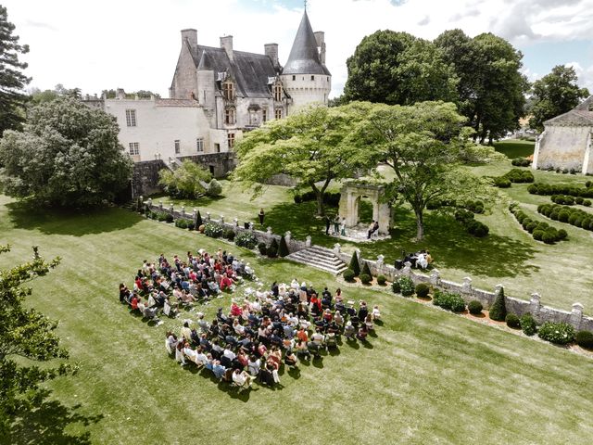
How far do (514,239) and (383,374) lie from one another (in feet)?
66.3

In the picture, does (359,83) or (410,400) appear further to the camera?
(359,83)

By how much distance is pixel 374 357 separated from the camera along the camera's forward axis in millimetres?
18891

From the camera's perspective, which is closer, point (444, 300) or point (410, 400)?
point (410, 400)

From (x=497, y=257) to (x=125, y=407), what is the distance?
977 inches

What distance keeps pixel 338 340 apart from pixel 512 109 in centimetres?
5752

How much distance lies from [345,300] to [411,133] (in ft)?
41.6

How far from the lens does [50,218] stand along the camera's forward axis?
39125mm

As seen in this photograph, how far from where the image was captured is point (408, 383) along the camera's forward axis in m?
17.1

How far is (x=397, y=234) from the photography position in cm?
3353

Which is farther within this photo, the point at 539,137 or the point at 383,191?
the point at 539,137

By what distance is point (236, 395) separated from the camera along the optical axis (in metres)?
16.4

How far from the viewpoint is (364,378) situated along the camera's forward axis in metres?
17.4

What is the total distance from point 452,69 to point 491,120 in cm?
1142

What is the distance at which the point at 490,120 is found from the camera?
199 feet

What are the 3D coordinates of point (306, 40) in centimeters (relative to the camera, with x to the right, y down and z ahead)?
(135, -2523, 5691)

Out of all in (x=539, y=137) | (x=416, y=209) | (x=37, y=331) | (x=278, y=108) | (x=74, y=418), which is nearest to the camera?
(x=37, y=331)

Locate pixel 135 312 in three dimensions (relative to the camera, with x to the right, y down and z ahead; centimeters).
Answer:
(-896, 503, 2288)

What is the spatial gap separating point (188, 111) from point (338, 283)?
125ft

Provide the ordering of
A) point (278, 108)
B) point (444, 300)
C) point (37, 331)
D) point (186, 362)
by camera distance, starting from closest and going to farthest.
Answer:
point (37, 331) < point (186, 362) < point (444, 300) < point (278, 108)

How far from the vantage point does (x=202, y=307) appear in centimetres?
2327

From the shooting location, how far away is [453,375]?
1759 cm

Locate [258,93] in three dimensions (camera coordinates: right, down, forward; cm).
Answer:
(-557, -1873, 5950)
